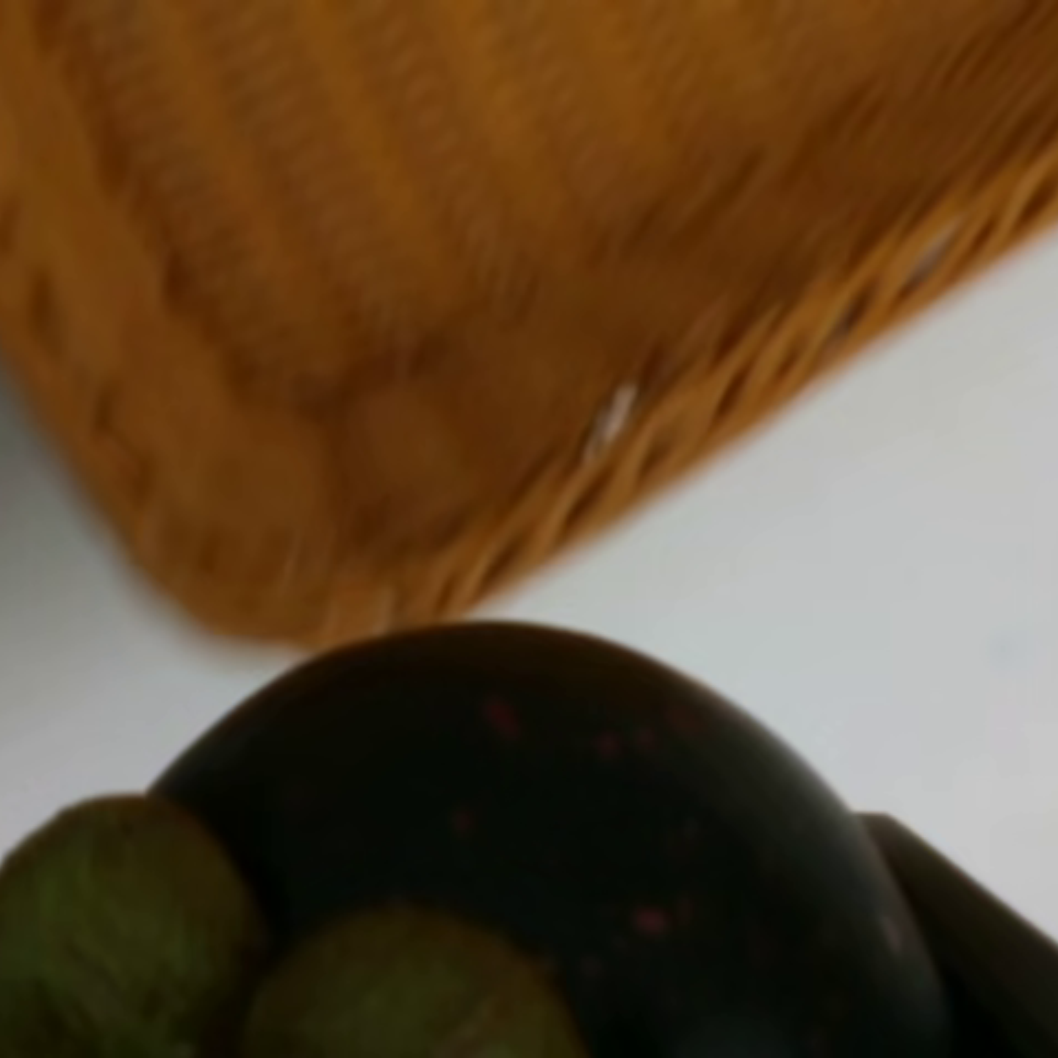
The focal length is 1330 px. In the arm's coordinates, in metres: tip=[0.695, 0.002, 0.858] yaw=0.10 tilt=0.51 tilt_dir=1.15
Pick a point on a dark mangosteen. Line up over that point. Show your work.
Dark mangosteen: at (571, 827)
Going straight down, the gripper lands at: (473, 862)
Error right in the image ~ -0.007 m (measured in the arm's xy plane; from this camera angle, the point appears right of the landing spot)
Error up in the image ~ 0.011 m
Image right, in the arm's axes = (cos(yaw), sin(yaw)) = (cos(0.10), sin(0.10)) = (0.995, 0.100)
Image up, in the arm's axes = (-sin(yaw), cos(yaw)) = (-0.100, 0.995)
Move = error right * image right + error up * image up = -0.007 * (0.995, 0.100) + 0.011 * (-0.100, 0.995) = (-0.008, 0.010) m
New position = tip + move = (0.695, 0.002) + (-0.008, 0.010) = (0.687, 0.012) m
Distance to move = sqrt((-0.008)**2 + 0.010**2) = 0.013 m
Lined up before moving (within 0.02 m)? 0.013 < 0.02, so yes
